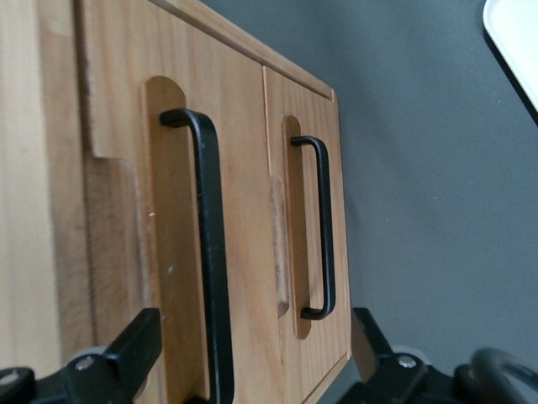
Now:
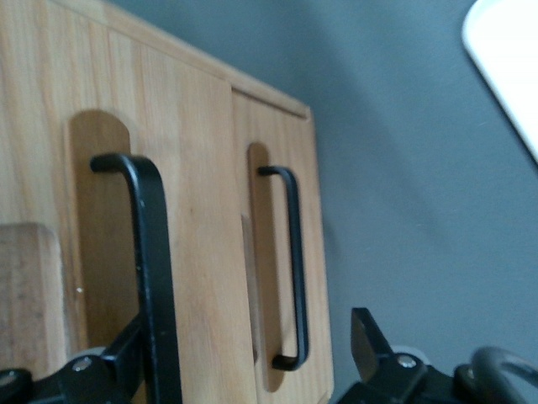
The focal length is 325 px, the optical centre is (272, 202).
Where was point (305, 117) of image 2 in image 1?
[330, 98]
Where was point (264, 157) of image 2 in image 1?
[296, 130]
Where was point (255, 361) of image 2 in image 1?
[286, 309]
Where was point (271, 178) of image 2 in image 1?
[302, 148]
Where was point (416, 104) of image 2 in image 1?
[435, 85]
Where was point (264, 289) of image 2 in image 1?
[295, 247]
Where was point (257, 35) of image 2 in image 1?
[285, 23]
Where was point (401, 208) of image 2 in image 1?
[419, 182]
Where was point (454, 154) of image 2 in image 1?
[470, 130]
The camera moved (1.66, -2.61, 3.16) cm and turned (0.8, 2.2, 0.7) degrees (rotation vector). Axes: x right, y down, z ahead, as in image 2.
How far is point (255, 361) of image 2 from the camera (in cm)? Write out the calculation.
Same point in image 1: (286, 309)
Lens distortion: small
Without the rotation = (286, 309) rotated by (-0.8, -2.2, -0.7) degrees = (275, 314)
Disparity in y = 314 - 361 = -47 px
Pixels from centre = 314 - 202 = 112 px
Depth = (focal length * move down - pixels from centre * move ahead) / disparity = (325 * (-2.61) - 112 * 3.16) / (-47) = (-848.25 - 353.92) / (-47) = -1202.17 / (-47) = 25.6 cm
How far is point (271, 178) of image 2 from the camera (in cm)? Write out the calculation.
Same point in image 1: (302, 148)
Lens distortion: small
Without the rotation = (302, 148) rotated by (-0.8, -2.2, -0.7) degrees = (289, 153)
Disparity in y = 153 - 178 = -25 px
Pixels from centre = 153 - 202 = -49 px
Depth = (focal length * move down - pixels from centre * move ahead) / disparity = (325 * (-2.61) - (-49) * 3.16) / (-25) = (-848.25 - (-154.84)) / (-25) = -693.41 / (-25) = 27.7 cm
